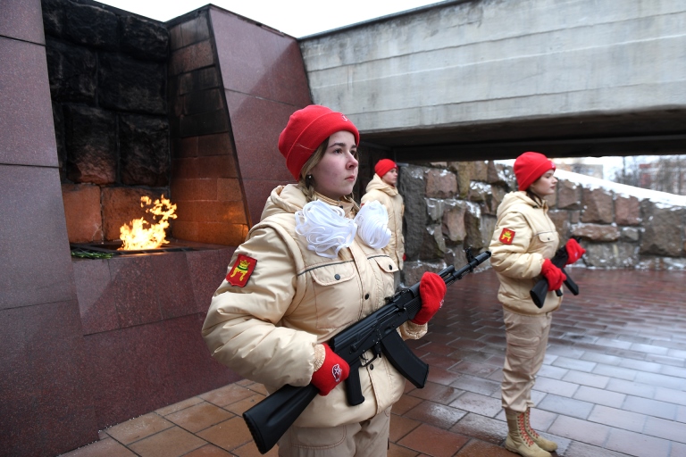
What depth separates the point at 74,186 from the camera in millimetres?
4754

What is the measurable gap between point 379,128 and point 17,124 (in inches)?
140

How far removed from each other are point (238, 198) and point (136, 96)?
1697 millimetres

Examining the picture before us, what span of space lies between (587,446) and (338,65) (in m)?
4.72

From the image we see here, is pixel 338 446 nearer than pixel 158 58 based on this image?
Yes

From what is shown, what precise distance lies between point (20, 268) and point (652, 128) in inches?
229

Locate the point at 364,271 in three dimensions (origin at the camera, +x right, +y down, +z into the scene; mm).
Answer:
(83, 164, 1753)

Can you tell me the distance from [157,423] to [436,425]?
212 cm

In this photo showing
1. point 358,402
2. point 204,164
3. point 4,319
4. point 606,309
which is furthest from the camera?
point 606,309

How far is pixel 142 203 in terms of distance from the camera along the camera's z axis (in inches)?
210

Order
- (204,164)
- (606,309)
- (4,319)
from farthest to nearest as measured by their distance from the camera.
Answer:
(606,309)
(204,164)
(4,319)

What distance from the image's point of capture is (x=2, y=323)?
2916mm

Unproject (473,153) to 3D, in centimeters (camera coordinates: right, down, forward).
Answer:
(189, -109, 670)

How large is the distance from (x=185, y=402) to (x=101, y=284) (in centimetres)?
120

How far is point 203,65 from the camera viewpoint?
5.00 meters

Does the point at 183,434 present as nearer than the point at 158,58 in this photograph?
Yes

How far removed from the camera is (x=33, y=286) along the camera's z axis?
3090 millimetres

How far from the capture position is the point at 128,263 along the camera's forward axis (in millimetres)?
3795

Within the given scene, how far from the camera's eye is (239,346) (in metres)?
1.45

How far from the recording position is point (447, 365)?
4.84 meters

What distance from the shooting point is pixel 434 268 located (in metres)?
8.98

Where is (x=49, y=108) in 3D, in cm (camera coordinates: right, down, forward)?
(-212, -87, 335)

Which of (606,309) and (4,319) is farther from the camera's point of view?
(606,309)
